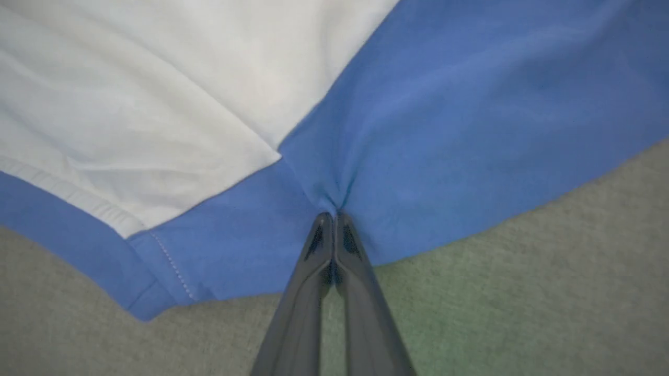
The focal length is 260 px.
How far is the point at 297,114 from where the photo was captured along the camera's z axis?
107mm

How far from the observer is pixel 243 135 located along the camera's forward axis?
0.11 metres

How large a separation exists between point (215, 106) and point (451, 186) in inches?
3.99

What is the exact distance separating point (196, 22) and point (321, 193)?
0.290ft

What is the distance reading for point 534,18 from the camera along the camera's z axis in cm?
10.1

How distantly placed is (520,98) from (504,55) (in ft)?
0.06

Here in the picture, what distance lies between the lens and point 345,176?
106 mm

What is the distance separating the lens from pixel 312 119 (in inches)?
4.18

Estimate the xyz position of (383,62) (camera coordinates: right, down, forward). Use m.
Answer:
(0.021, -0.052, 0.107)

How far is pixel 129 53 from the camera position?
105mm

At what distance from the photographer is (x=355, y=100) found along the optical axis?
0.349 feet

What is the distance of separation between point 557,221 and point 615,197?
0.03 metres

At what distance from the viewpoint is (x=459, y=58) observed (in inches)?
4.15

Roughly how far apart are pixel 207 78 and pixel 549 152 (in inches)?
5.51

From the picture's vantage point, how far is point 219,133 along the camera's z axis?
0.11 metres

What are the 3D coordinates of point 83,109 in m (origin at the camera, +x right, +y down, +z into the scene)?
(-0.107, -0.034, 0.107)

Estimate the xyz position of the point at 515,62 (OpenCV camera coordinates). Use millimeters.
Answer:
(74, -50, 101)

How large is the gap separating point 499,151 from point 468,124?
16mm
